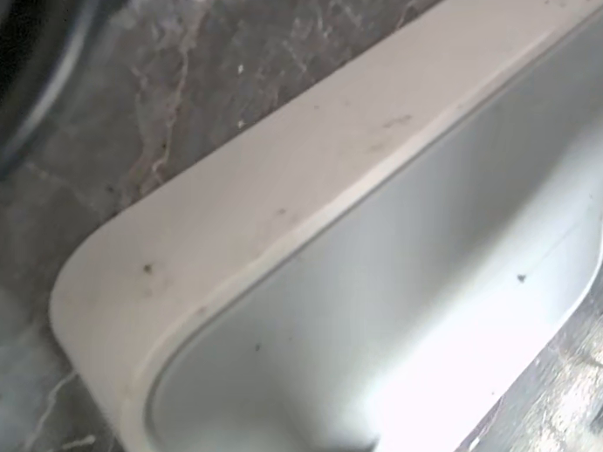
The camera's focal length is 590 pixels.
The point at (37, 299) appears at a camera distance of 7 cm.
Checking the point at (402, 410) against the point at (42, 327), the one with less depth is the point at (42, 327).
Seen from the camera, the point at (599, 440) lies at a depth of 29 cm.
The distance from the camera to the point at (279, 97) is 9 cm.
Of the point at (85, 154) and the point at (591, 22), the one farther from the camera is the point at (591, 22).
In the real scene, the point at (85, 154) and the point at (42, 327) are separated by 2 cm, point to point.
